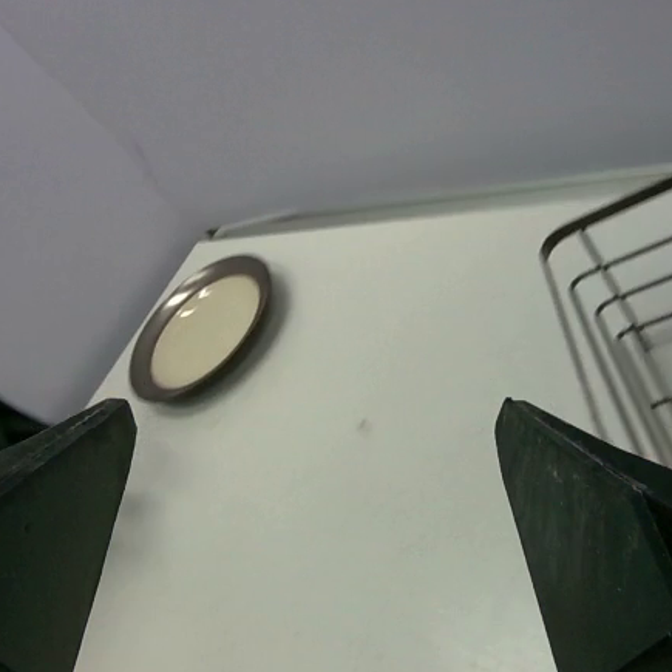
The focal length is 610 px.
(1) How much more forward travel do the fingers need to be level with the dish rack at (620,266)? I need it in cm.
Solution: 26.7 cm
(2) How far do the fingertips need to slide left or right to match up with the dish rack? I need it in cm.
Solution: right by 24.1 cm
